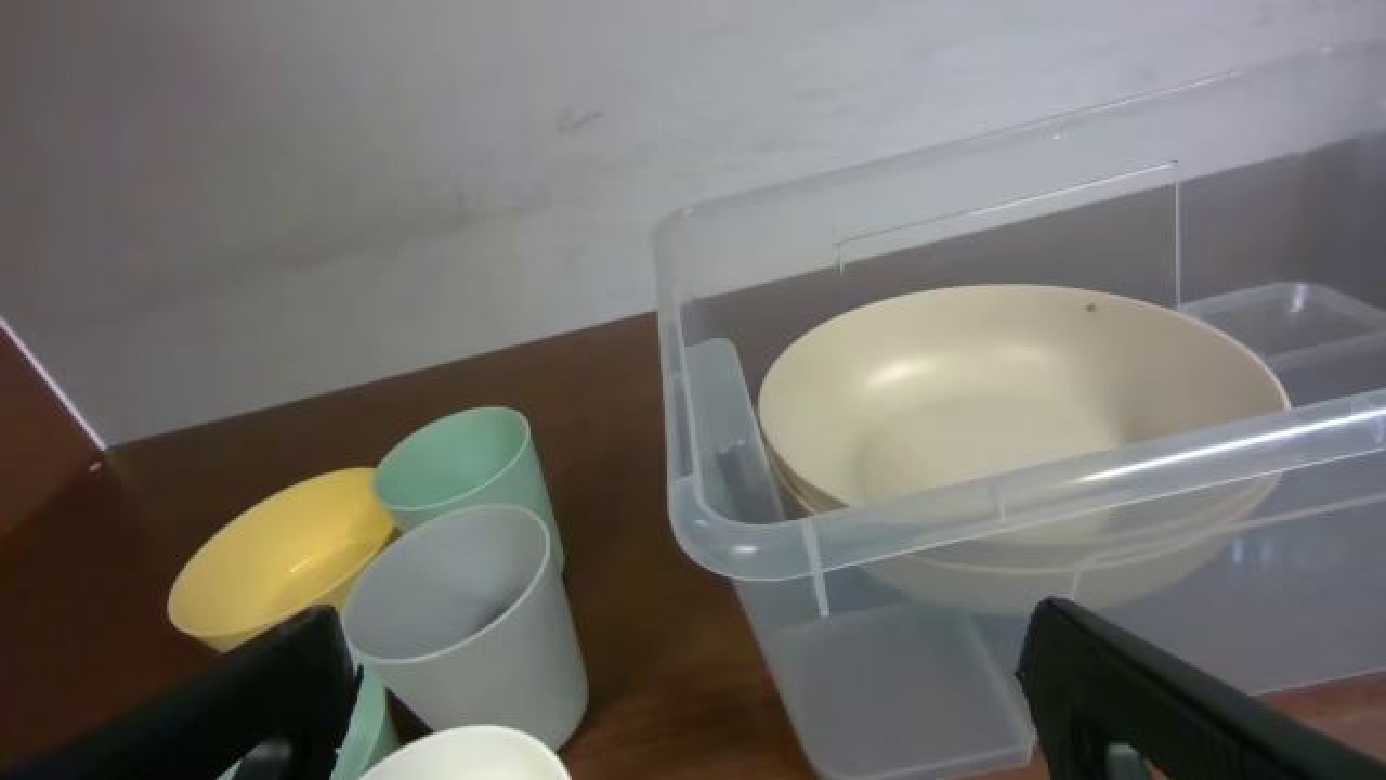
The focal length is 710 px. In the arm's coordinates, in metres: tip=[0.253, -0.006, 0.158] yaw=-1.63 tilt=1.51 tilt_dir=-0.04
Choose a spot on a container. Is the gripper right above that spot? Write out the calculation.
Container: pixel (1185, 198)
Going straight down, the gripper lands: below the picture
Offset right in the picture ≈ 0.261 m
Offset up in the picture ≈ 0.328 m
Picture right, in the arm's axes = (cos(yaw), sin(yaw)) = (cos(-1.63), sin(-1.63)) = (-0.059, -0.998)
Picture up, in the arm's axes = (-sin(yaw), cos(yaw)) = (0.998, -0.059)
Move = offset right × picture right + offset up × picture up = 0.261 × (-0.059, -0.998) + 0.328 × (0.998, -0.059) = (0.312, -0.280) m
Target = tip + move = (0.253, -0.006) + (0.312, -0.280) = (0.565, -0.286) m
Distance to move = √(0.312² + (-0.280)²) = 0.419 m
Lined up (within 0.02 m)? 0.419 ≥ 0.02, so no
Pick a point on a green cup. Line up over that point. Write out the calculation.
Green cup: pixel (464, 464)
Going straight down, the gripper lands: below the picture
Offset right in the picture ≈ -0.147 m
Offset up in the picture ≈ 0.229 m
Picture right, in the arm's axes = (cos(yaw), sin(yaw)) = (cos(-1.63), sin(-1.63)) = (-0.059, -0.998)
Picture up, in the arm's axes = (-sin(yaw), cos(yaw)) = (0.998, -0.059)
Move = offset right × picture right + offset up × picture up = -0.147 × (-0.059, -0.998) + 0.229 × (0.998, -0.059) = (0.237, 0.133) m
Target = tip + move = (0.253, -0.006) + (0.237, 0.133) = (0.490, 0.127) m
Distance to move = √(0.237² + 0.133²) = 0.272 m
Lined up before the move (within 0.02 m)? 0.272 ≥ 0.02, so no
